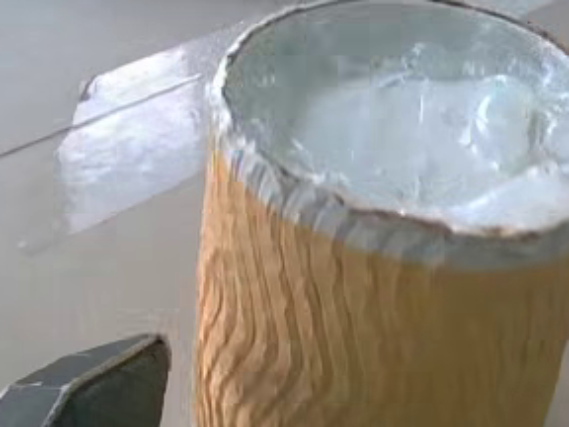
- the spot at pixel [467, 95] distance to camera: 106mm.
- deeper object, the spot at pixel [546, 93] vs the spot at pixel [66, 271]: The spot at pixel [66, 271].
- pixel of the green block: Can't see any green block.
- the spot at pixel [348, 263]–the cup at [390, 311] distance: 8mm.
